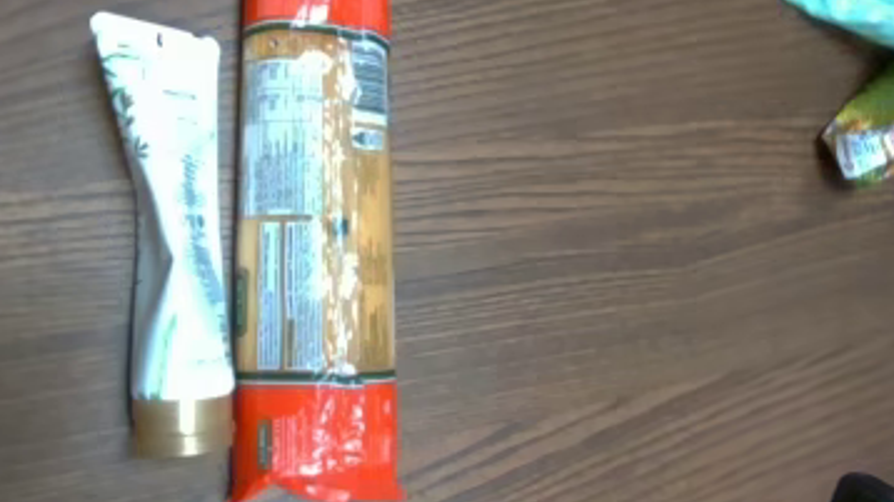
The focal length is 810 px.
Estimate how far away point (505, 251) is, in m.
0.48
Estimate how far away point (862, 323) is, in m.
0.55
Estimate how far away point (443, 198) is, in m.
0.47
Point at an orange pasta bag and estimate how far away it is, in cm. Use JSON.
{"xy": [313, 275], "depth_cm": 40.5}
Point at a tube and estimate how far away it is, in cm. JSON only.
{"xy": [158, 58], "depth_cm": 39.8}
